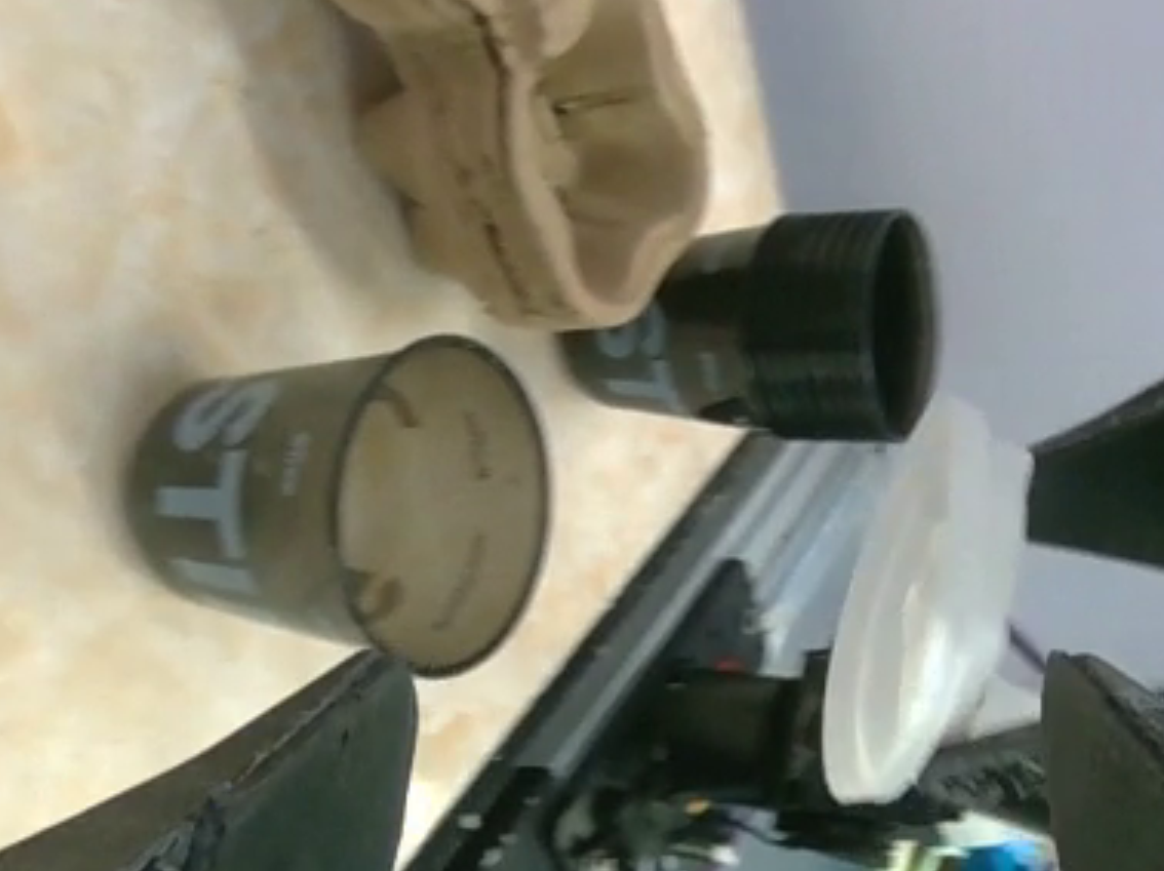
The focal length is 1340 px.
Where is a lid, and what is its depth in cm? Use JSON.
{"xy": [916, 654], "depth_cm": 25.6}
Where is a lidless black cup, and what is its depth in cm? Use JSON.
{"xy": [334, 490], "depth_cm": 31.1}
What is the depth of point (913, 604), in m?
0.258
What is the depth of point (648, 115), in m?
0.465
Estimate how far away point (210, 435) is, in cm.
34.1
